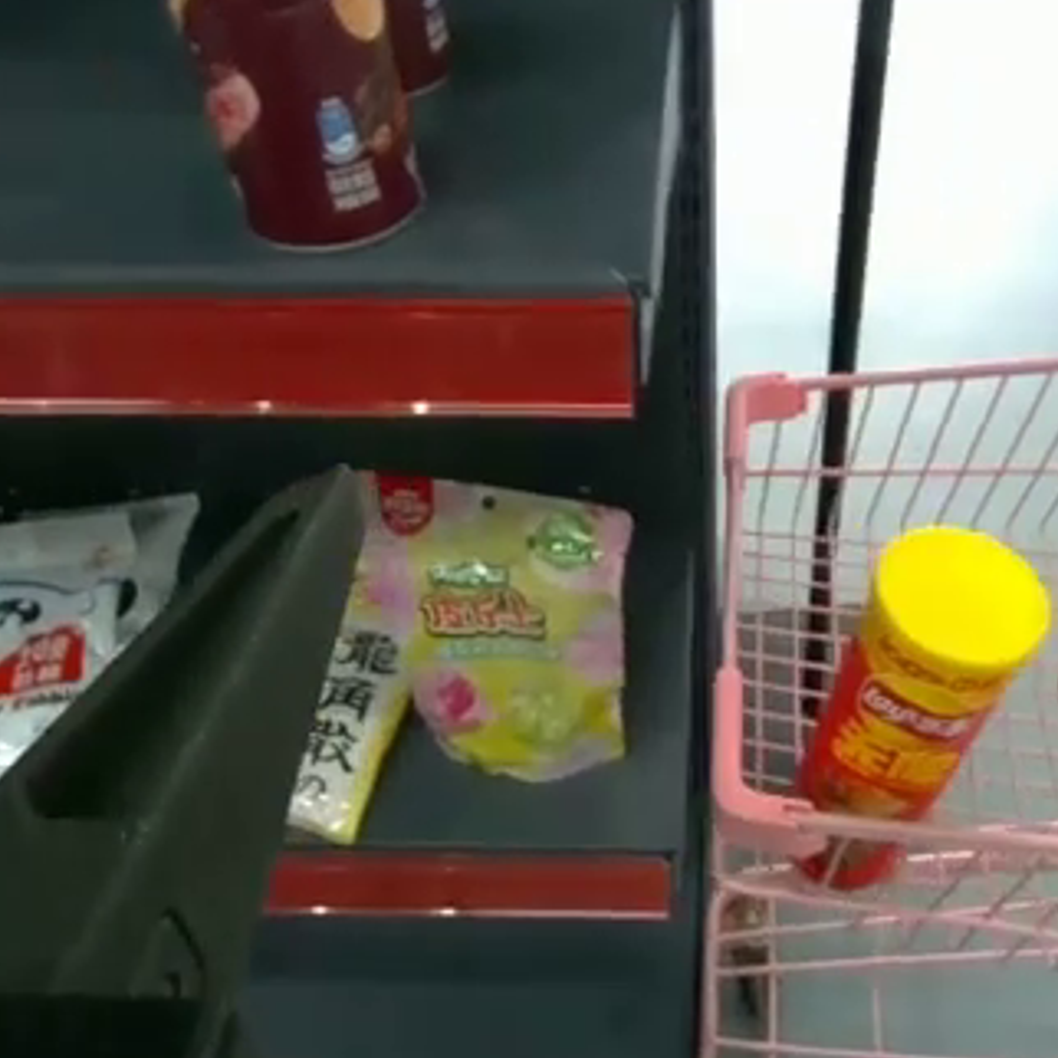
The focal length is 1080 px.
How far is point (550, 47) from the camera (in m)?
0.496
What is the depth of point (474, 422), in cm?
78.7
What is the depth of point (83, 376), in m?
0.379
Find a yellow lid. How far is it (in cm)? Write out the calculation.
Pixel: (957, 586)
Endpoints: (878, 562), (1045, 632)
Span in pixels = sqrt((1045 - 878)^2 + (632 - 562)^2) = 181 px
True span: about 6.8 cm
Depth = focal length * true span / span in pixels = 1080 * 6.8 / 181 = 40.6 cm
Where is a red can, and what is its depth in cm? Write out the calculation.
Pixel: (284, 18)
Endpoints: (208, 108), (394, 70)
Span in pixels = sqrt((394 - 208)^2 + (108 - 70)^2) = 190 px
True span: about 6.1 cm
Depth = focal length * true span / span in pixels = 1080 * 6.1 / 190 = 34.7 cm
